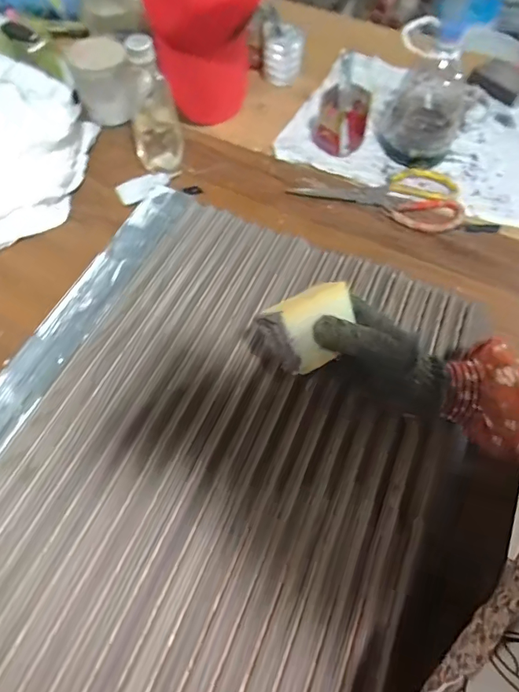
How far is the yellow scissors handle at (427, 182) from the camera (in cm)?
63.9
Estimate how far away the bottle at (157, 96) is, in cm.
57.7
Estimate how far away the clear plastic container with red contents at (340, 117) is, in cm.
65.3
